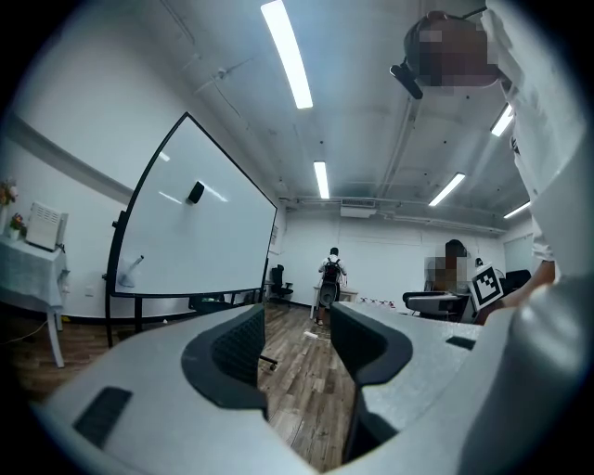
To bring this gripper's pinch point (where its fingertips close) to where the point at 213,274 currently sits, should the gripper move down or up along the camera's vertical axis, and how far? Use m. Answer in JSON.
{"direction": "down", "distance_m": 0.191}

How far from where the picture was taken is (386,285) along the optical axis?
12.007ft

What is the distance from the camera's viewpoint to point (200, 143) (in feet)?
1.983

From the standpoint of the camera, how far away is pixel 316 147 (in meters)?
2.544

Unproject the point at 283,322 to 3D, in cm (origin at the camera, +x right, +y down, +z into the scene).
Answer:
(-31.7, 174.2, 255.7)

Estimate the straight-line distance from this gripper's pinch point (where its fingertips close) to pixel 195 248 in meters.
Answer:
0.819

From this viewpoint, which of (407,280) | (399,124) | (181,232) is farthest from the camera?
(407,280)

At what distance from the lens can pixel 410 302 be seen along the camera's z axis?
22.4 centimetres

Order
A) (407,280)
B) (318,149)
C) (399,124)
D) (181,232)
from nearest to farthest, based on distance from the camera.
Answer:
(181,232)
(399,124)
(318,149)
(407,280)

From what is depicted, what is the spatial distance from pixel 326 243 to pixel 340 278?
164.6cm

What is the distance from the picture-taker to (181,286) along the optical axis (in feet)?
1.932

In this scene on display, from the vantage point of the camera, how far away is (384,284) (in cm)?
368.2

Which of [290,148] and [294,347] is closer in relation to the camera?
[294,347]

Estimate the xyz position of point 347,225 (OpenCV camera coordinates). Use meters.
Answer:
(1.573, -0.333, 4.426)

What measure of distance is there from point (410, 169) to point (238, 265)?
3.769 m

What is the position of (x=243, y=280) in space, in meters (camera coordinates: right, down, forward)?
(-0.469, 0.377, 1.109)

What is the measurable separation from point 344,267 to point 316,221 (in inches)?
88.52

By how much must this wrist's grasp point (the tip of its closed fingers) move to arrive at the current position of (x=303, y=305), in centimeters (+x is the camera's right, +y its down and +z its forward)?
(13.5, 207.4, 390.7)

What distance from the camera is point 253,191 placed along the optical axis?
1.159 m

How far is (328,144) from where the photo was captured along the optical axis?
2.434 m

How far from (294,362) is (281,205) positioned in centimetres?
414.9

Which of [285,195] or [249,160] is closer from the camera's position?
[249,160]

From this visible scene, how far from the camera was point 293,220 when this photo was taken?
16.162ft

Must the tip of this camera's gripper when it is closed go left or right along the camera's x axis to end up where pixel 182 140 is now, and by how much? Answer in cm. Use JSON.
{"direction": "left", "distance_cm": 61.6}

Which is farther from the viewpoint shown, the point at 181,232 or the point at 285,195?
the point at 285,195

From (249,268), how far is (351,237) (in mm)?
3752

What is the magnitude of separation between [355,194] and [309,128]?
244.7 cm
